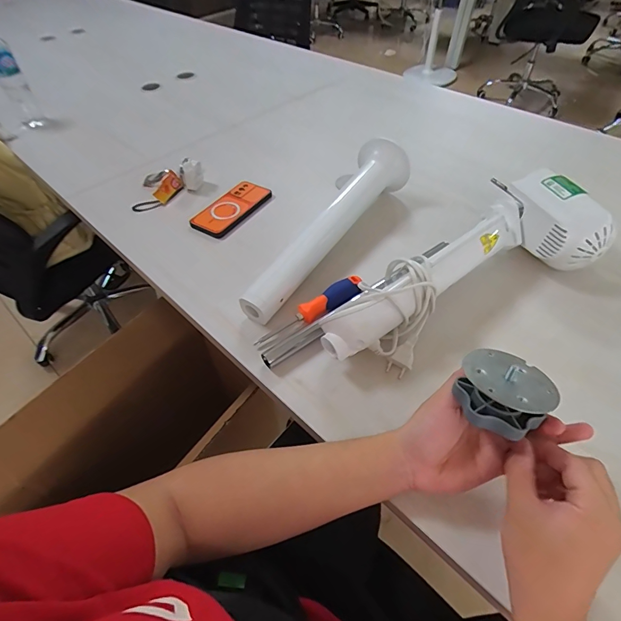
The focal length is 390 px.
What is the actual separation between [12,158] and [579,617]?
1.205m

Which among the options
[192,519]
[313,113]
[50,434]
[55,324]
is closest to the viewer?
[192,519]

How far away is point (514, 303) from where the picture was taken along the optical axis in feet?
1.903

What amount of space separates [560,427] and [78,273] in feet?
3.998

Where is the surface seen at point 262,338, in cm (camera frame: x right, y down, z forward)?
(-6.6, 3.9, 53.7)

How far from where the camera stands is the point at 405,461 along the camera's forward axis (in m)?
0.374

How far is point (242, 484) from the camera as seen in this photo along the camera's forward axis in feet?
1.216

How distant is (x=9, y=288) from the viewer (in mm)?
1141

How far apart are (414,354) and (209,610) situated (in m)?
0.349

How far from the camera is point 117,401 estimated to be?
2.662 ft

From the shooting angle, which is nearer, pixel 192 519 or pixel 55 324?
pixel 192 519

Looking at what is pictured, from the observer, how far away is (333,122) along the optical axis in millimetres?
1234

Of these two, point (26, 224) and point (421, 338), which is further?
point (26, 224)

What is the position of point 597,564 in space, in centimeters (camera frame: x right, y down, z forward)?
(21.5, 19.0, 29.0)

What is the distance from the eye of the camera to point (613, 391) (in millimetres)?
492

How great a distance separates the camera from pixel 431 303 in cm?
51.0

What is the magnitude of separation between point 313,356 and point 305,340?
2.5 cm

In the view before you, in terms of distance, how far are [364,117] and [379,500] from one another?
1208mm

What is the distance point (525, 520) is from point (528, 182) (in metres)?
0.490

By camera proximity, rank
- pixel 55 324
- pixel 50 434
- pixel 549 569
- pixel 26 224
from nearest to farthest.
pixel 549 569 < pixel 50 434 < pixel 26 224 < pixel 55 324

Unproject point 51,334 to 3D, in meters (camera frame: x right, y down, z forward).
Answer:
(-0.980, 0.091, 1.466)

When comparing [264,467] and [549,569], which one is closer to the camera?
[549,569]

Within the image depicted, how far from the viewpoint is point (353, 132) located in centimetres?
128.9
